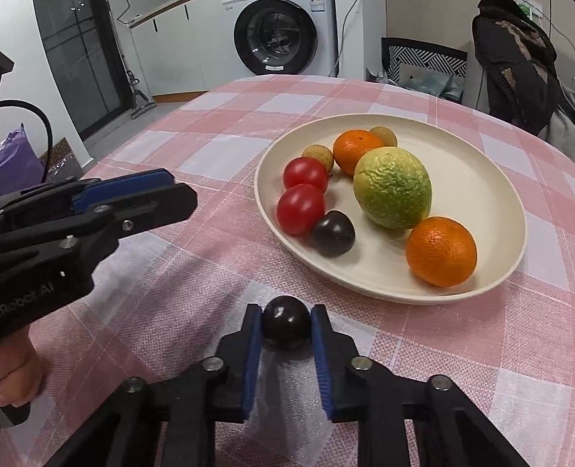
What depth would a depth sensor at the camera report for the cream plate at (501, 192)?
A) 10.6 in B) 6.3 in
B) 6.3 in
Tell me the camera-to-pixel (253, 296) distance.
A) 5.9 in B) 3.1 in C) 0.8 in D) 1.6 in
A) 5.9 in
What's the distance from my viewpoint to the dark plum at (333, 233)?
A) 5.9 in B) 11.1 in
A) 5.9 in
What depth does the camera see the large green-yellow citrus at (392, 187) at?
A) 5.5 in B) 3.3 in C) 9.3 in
A) 5.5 in
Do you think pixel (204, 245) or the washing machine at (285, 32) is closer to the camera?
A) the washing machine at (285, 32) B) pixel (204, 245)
B) pixel (204, 245)
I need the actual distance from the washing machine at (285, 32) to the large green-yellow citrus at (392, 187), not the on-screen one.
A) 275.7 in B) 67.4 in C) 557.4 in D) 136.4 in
B) 67.4 in
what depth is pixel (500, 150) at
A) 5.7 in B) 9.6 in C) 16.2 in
B) 9.6 in
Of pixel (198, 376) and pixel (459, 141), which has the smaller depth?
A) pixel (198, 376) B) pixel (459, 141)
A) pixel (198, 376)
